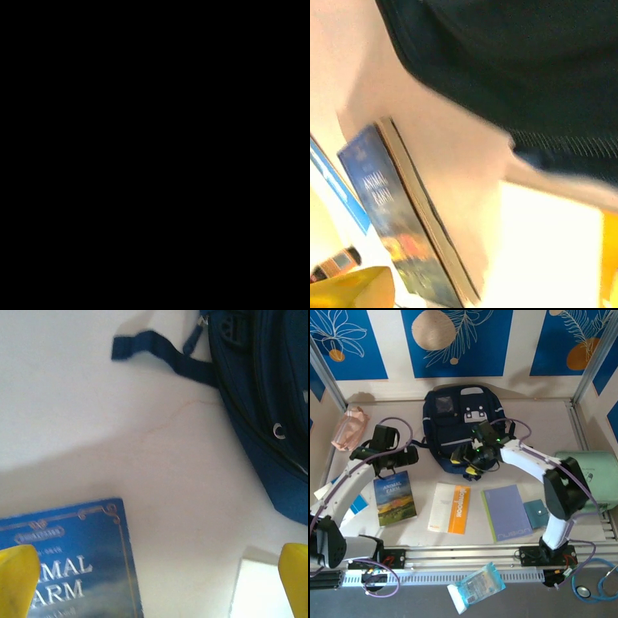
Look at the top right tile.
Looking at this frame, should the TCP go left to align with the white book at (540,273)? Yes or no? no
How far ahead of your fingertips is the white book at (540,273), counting only the way the gripper faces? The forward offset of the white book at (540,273) from the gripper's fingertips along the approach axis is 11.3 cm.
